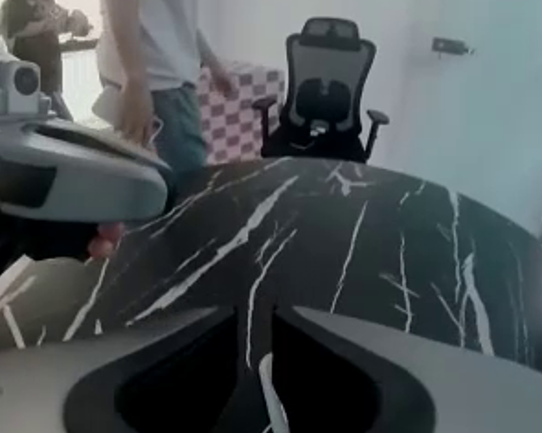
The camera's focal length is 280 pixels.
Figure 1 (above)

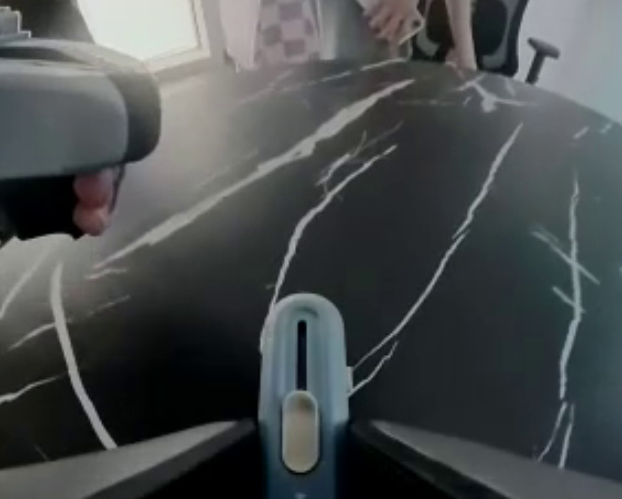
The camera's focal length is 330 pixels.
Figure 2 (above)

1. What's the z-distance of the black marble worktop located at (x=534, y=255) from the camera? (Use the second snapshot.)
0.19 m
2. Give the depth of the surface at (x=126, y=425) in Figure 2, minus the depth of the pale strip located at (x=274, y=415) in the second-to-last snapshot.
-0.09 m
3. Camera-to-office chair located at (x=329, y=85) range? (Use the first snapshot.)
1.55 m
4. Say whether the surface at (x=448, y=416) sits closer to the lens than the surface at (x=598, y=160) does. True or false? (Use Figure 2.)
True
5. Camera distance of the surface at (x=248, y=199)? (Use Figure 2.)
0.24 m
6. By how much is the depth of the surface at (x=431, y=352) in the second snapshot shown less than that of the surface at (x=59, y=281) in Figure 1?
0.15 m
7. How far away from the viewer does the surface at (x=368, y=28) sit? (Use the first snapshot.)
1.51 m
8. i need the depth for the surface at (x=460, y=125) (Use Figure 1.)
1.38 m
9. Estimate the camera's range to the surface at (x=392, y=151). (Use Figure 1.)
1.79 m
